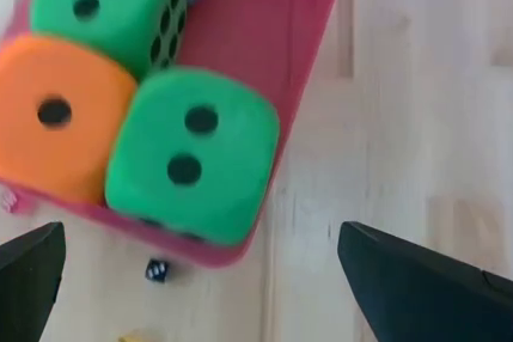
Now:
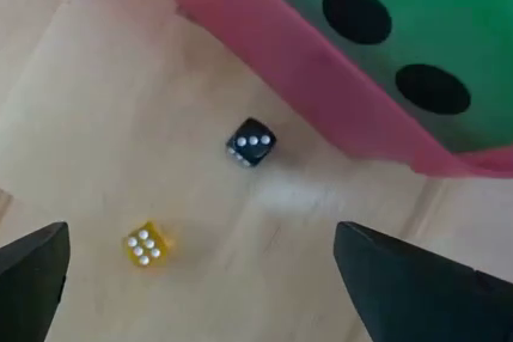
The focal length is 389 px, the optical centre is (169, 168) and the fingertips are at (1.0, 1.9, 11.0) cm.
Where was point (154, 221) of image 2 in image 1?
[123, 335]
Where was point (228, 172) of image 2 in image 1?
[153, 291]
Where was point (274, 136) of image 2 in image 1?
[165, 264]
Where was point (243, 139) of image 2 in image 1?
[151, 272]
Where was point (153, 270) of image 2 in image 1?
out of view
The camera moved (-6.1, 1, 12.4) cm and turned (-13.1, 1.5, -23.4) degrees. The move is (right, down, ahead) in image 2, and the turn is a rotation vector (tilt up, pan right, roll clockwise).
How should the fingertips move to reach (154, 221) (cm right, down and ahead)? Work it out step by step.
In image 1: (123, 335)
Lens distortion: small
Corrected for the turn = (123, 335) rotated by (13.1, -1.5, 23.4) degrees = (74, 209)
Disparity in x = 74 - 154 = -80 px
Pixels from centre = 74 - 169 = -95 px
Depth = (focal length * move right - pixels from centre * move ahead) / disparity = (389 * (-6.1) - (-95) * 12.4) / (-80) = (-2372.9 - (-1178)) / (-80) = -1194.9 / (-80) = 14.9 cm
Right of the camera = (x - centre x) * depth / focal length = (154 - 169) * 14.9 / 389 = -0.6 cm
Down from the camera = (y - centre y) * depth / focal length = (221 - 168) * 14.9 / 389 = 2.0 cm
Offset = (right, down, depth) - fingertips = (-0.6, 2.0, 14.9) - (1.0, 1.9, 11.0) = (-1.6, 0.1, 3.9) cm
Between the fingers? no
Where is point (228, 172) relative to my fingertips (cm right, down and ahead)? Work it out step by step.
In image 1: (153, 291)
Lens distortion: small
Corrected for the turn = (153, 291) rotated by (13.1, -1.5, 23.4) degrees = (116, 183)
Disparity in x = 116 - 228 = -112 px
Pixels from centre = 116 - 169 = -53 px
Depth = (focal length * move right - pixels from centre * move ahead) / disparity = (389 * (-6.1) - (-53) * 12.4) / (-112) = (-2372.9 - (-657.2)) / (-112) = -1715.7 / (-112) = 15.3 cm
Right of the camera = (x - centre x) * depth / focal length = (228 - 169) * 15.3 / 389 = 2.3 cm
Down from the camera = (y - centre y) * depth / focal length = (172 - 168) * 15.3 / 389 = 0.2 cm
Offset = (right, down, depth) - fingertips = (2.3, 0.2, 15.3) - (1.0, 1.9, 11.0) = (1.3, -1.7, 4.3) cm
Between the fingers? no
